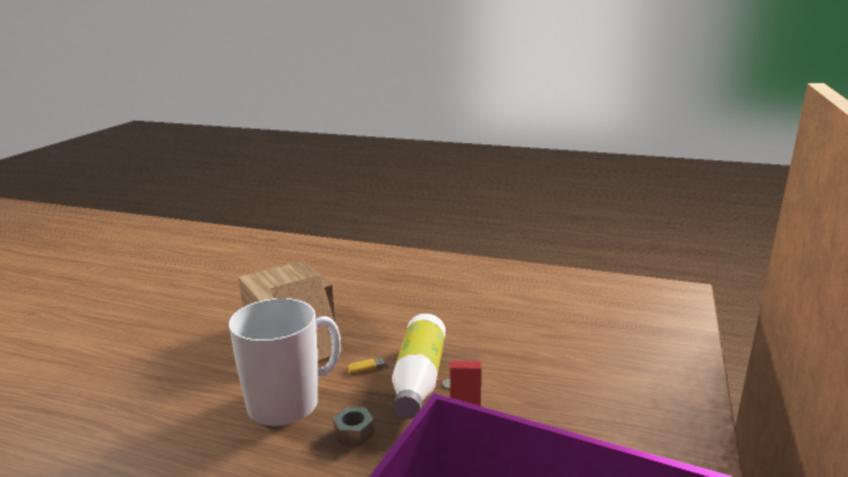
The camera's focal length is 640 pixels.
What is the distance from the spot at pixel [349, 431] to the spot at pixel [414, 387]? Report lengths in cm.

8.6

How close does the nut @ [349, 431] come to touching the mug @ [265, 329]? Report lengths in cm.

4.4

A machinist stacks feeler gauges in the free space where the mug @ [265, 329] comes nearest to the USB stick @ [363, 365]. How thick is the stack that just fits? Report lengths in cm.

3.6

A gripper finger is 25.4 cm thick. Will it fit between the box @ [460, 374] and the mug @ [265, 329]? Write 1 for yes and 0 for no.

0

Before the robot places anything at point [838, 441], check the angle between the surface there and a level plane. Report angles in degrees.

90

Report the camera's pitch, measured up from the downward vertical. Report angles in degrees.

67

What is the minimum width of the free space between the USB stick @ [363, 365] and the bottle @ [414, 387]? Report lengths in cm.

2.5

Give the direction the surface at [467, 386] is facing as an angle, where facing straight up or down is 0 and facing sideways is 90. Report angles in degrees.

90

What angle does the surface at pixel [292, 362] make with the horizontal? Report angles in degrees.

88

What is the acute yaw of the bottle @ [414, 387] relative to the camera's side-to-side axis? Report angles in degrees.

82

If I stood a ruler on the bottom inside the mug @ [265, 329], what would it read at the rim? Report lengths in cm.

10.8

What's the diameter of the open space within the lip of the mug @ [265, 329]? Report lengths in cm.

9.0

